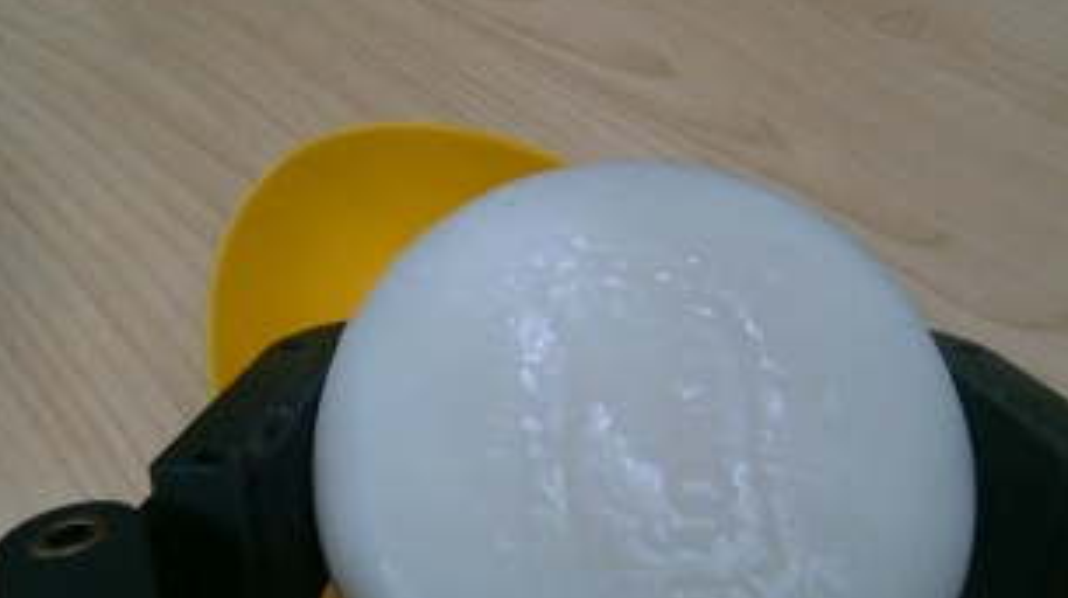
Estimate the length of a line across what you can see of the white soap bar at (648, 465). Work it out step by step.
True span ~ 6.4 cm
Opposite edges: (316, 465), (971, 465)
Span in pixels = 971 - 316 = 655 px
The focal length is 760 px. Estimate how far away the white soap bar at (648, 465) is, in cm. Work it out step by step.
Distance = focal length * true span / span in pixels = 760 * 6.4 / 655 = 7.4 cm
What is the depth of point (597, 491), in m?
0.07
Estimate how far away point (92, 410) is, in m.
0.17
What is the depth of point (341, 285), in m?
0.14
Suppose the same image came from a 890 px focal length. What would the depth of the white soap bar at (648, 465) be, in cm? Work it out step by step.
Distance = focal length * true span / span in pixels = 890 * 6.4 / 655 = 8.7 cm
